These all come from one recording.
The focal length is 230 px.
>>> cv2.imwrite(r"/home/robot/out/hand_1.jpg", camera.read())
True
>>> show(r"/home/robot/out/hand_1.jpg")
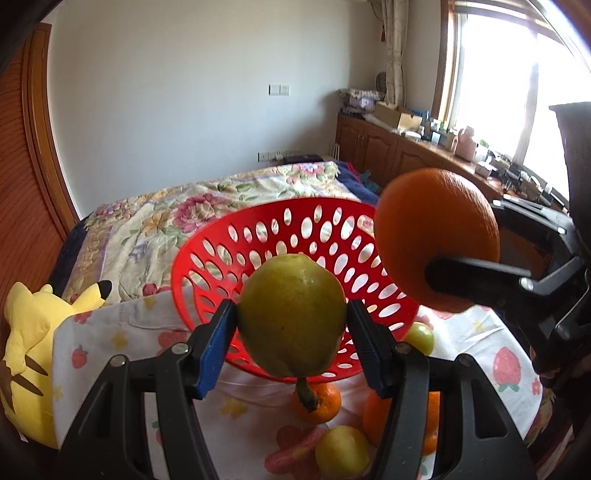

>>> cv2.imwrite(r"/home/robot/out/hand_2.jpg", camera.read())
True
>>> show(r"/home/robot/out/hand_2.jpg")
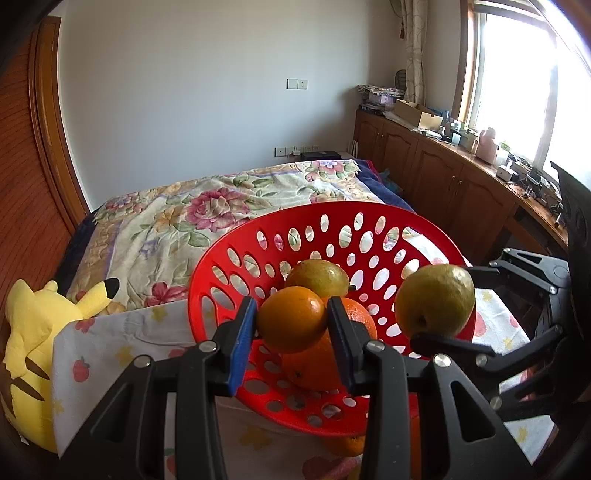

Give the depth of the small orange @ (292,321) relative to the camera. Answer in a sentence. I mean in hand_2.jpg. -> The small orange @ (292,321) sits 10.2 cm from the camera.
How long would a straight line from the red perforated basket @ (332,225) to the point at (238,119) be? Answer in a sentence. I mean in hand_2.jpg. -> The straight-line distance between the red perforated basket @ (332,225) and the point at (238,119) is 162.4 cm.
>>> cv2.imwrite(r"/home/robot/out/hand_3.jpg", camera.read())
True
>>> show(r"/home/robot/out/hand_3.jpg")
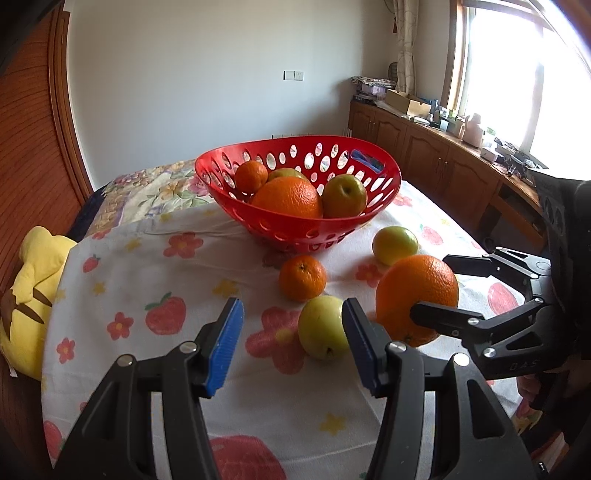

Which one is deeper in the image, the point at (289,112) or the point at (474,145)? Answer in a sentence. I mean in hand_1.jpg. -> Of the point at (474,145) and the point at (289,112), the one farther from the camera is the point at (289,112).
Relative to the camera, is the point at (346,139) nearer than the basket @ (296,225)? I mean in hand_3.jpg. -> No
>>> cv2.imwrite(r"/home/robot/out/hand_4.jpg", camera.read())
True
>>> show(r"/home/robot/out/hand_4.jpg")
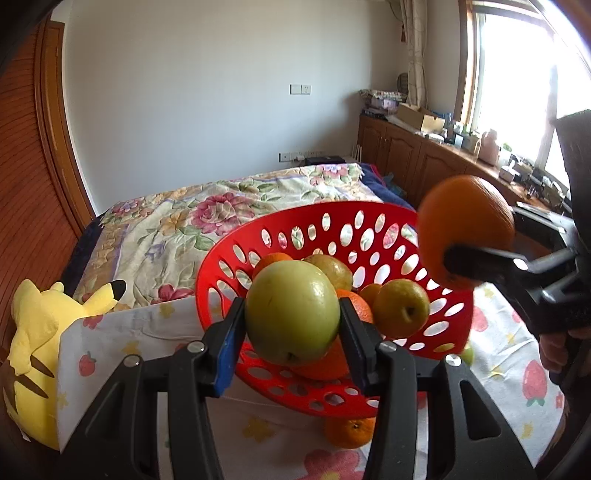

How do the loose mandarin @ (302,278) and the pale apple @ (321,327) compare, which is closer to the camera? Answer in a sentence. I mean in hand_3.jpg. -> Measured from the camera, the closer of the loose mandarin @ (302,278) and the pale apple @ (321,327) is the pale apple.
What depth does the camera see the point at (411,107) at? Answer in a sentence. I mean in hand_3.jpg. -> From where the picture was taken, the point at (411,107) is about 124.3 cm away.
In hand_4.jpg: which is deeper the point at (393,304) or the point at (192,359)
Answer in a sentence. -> Measured from the camera, the farther of the point at (393,304) and the point at (192,359) is the point at (393,304).
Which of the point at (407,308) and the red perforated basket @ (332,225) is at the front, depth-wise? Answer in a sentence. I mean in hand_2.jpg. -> In the comparison between the point at (407,308) and the red perforated basket @ (332,225), the closer to the camera is the point at (407,308).
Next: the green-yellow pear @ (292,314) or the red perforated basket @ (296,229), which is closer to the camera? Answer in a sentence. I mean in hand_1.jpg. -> Of the two, the green-yellow pear @ (292,314) and the red perforated basket @ (296,229), the one nearest the camera is the green-yellow pear.
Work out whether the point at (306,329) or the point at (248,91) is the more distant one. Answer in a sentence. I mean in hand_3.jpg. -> Of the pair the point at (306,329) and the point at (248,91), the one farther out is the point at (248,91).
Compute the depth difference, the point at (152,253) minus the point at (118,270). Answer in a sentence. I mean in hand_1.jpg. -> How much farther the point at (152,253) is than the point at (118,270) from the camera: 9.5 cm.
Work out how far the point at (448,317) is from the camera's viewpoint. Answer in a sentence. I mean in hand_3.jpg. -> The scene depth at the point at (448,317) is 11.5 cm.
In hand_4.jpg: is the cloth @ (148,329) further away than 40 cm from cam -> No
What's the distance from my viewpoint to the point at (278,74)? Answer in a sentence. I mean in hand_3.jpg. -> Seen from the camera, the point at (278,74) lies at a depth of 146.5 cm.
